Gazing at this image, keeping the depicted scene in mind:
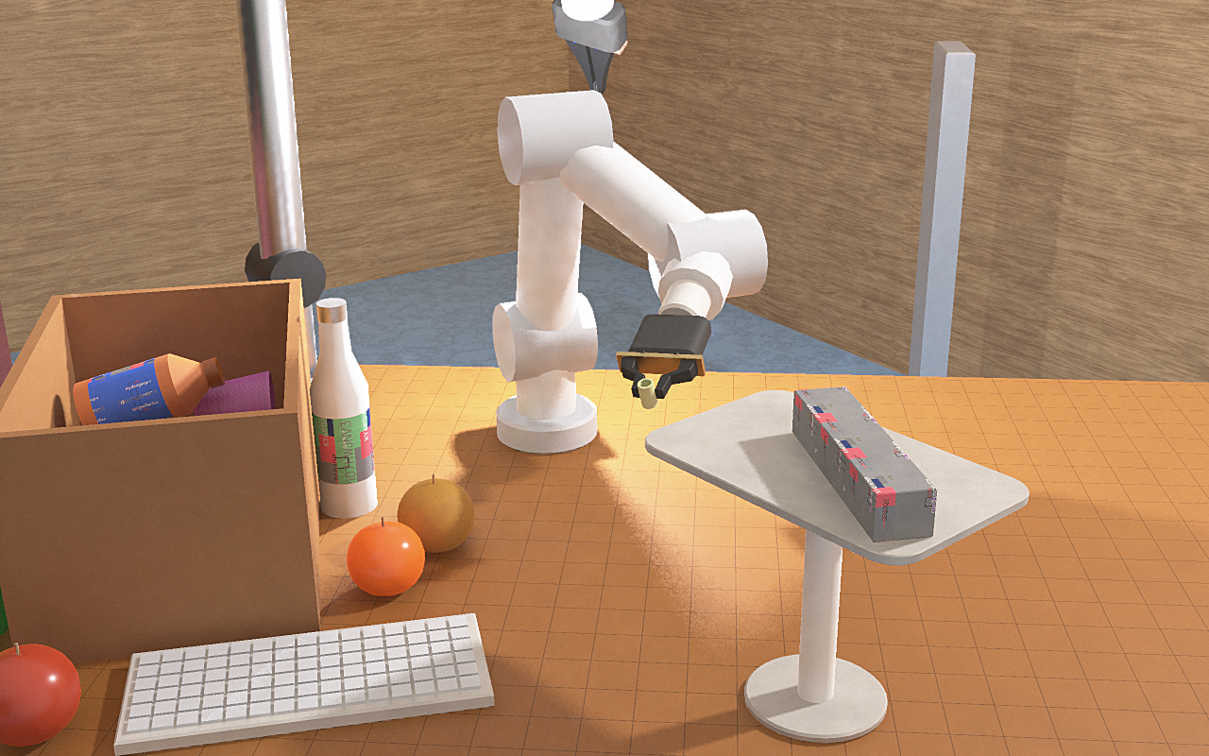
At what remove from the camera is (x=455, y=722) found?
111.4cm

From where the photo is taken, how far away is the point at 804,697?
1123 millimetres

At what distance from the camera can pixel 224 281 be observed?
4.717 m

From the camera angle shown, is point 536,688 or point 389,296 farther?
point 389,296

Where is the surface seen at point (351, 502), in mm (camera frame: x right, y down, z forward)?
(-267, 131, 1441)

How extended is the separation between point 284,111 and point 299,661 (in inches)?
28.51

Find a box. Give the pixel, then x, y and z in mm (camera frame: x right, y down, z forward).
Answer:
(864, 465), at (184, 62, 962)

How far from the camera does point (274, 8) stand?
157.0cm

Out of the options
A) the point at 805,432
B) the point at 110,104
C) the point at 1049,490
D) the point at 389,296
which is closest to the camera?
the point at 805,432

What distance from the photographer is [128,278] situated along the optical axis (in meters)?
4.522

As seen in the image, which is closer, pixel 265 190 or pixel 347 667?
pixel 347 667

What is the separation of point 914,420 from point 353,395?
0.691 meters

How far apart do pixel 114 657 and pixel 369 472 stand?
1.106 ft

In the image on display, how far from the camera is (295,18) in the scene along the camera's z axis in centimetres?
457.9

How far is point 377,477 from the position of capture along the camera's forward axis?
1.536m

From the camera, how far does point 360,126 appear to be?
15.856 ft

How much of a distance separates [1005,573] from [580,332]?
21.13 inches

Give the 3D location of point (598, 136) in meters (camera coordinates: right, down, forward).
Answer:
(-0.006, -0.252, 1.424)
